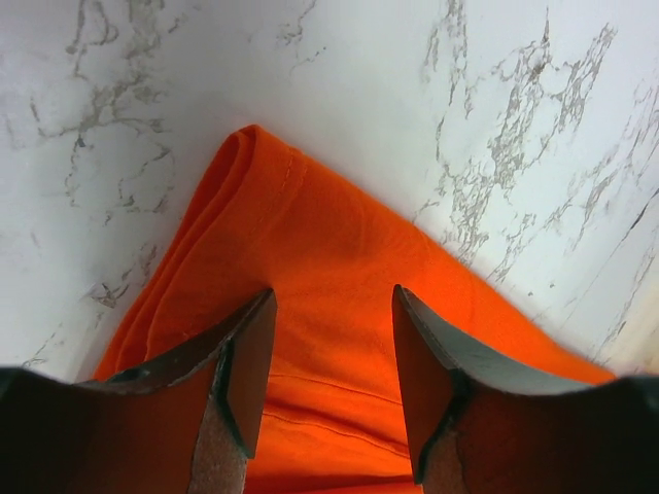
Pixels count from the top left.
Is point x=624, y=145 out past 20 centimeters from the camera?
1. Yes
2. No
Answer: 1.
